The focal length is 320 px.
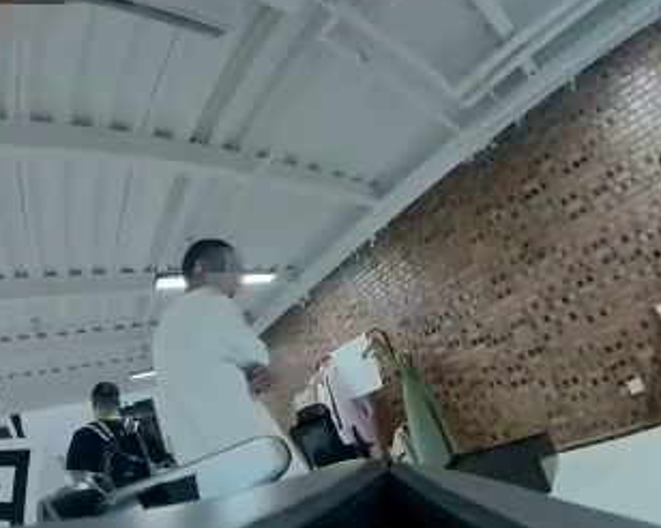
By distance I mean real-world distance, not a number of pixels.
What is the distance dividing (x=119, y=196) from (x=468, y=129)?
2.571 meters

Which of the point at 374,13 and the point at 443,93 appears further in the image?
the point at 443,93

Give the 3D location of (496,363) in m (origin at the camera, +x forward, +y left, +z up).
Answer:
(2.101, -1.215, -0.728)

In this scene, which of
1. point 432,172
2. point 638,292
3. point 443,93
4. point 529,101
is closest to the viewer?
point 638,292

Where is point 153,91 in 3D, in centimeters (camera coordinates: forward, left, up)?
(164.4, 97.8, 94.0)

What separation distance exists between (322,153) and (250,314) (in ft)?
10.089

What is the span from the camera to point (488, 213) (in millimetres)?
2203

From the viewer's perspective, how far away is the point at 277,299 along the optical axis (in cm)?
430.7

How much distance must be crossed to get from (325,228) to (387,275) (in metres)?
0.969

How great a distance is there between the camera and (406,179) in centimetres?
275.8

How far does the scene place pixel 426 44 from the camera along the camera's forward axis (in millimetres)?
1828

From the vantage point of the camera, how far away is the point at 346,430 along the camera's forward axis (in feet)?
8.267

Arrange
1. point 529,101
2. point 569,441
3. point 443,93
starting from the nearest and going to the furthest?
1. point 569,441
2. point 529,101
3. point 443,93

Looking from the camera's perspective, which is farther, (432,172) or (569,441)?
(432,172)

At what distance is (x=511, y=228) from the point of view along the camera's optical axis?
2063mm

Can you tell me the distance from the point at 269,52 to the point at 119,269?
2381 millimetres

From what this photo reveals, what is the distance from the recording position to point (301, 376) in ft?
12.975

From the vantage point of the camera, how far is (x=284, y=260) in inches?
152.38

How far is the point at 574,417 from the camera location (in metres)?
1.634

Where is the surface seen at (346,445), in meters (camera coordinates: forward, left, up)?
(2.543, -0.096, -1.558)

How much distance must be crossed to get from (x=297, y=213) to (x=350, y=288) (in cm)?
91.1

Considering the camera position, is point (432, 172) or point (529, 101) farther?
point (432, 172)

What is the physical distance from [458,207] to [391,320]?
1174 mm
